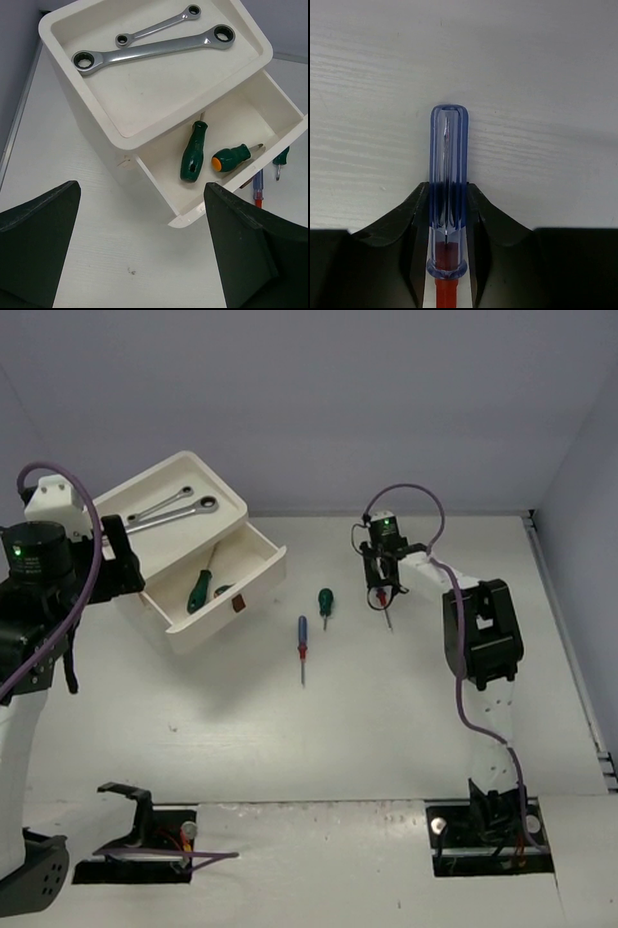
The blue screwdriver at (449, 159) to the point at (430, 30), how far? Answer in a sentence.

The real-world distance between the blue screwdriver at (449, 159) and the point at (430, 30) is approximately 0.071 meters.

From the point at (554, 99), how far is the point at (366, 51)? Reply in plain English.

Straight-line distance, the point at (554, 99) to the point at (366, 51): 0.110 meters.

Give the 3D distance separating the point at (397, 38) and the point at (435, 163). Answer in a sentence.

distance from the point at (397, 38) to the point at (435, 163) is roughly 0.071 meters

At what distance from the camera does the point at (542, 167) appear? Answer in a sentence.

Relative to the camera, the point at (542, 167) sits at a depth of 0.156 meters.

